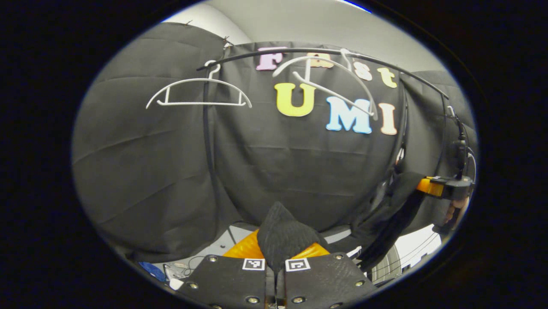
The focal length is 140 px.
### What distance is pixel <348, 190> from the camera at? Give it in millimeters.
891 mm.

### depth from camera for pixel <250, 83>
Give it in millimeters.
847 mm.

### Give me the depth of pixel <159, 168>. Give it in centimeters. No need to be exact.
60 cm.

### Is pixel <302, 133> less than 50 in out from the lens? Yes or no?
Yes.

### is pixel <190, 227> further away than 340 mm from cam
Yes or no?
Yes.

